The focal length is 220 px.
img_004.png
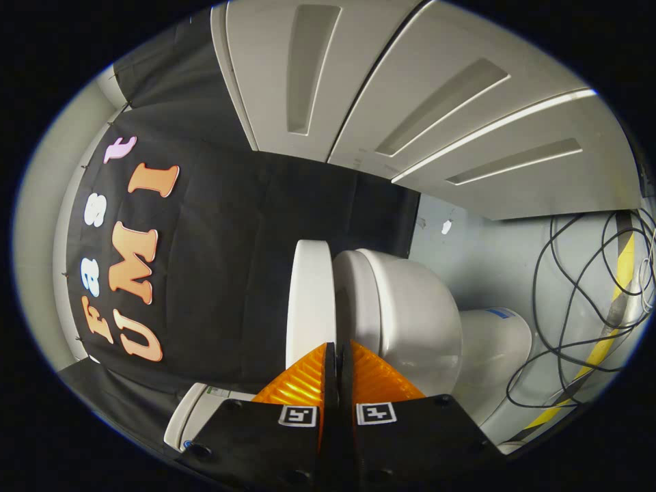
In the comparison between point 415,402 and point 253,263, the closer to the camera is point 415,402.
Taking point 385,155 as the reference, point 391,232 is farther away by 29.0 inches.
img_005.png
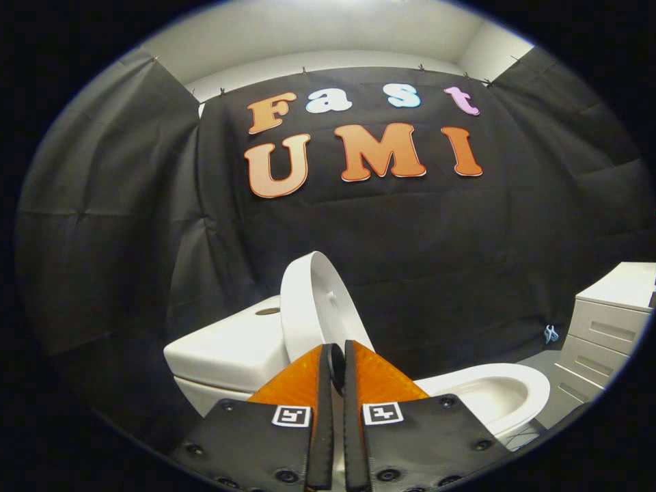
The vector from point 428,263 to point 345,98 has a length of 43.9 inches.
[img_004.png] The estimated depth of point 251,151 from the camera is 34.9 inches.
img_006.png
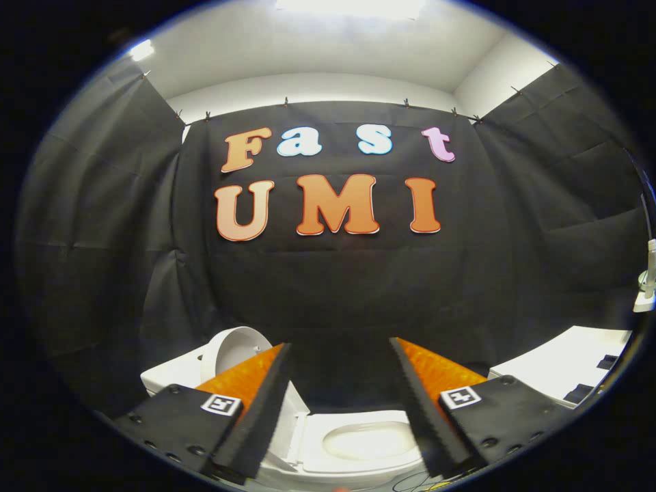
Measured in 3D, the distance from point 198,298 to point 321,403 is 39.2 inches.
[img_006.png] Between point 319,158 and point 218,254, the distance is 32.0 inches.
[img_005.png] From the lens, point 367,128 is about 38.9 inches away.
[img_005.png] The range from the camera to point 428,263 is 36.9 inches.
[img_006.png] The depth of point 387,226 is 42.7 inches.
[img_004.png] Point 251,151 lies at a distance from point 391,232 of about 30.6 inches.
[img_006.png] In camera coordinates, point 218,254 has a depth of 43.8 inches.
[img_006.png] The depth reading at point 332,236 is 42.6 inches.
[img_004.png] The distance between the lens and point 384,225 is 39.7 inches.
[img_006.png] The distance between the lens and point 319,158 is 45.2 inches.
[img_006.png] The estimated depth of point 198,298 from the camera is 44.9 inches.
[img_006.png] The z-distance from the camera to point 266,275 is 42.3 inches.
